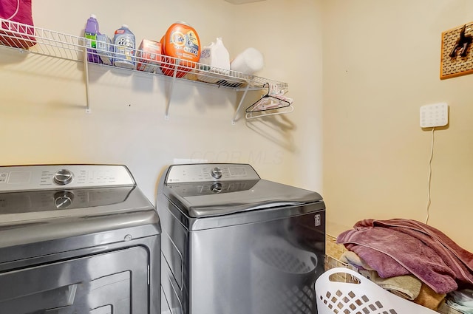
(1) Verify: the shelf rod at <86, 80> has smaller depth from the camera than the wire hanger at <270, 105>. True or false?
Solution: True
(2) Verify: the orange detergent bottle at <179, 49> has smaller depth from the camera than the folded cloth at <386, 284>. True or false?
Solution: False
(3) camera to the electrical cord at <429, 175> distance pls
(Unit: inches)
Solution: 50.9in
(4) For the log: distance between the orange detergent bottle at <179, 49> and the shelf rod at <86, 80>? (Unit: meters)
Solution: 0.448m
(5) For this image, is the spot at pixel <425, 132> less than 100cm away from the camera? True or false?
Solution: False
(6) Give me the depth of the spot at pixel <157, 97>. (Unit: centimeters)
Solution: 148.6cm
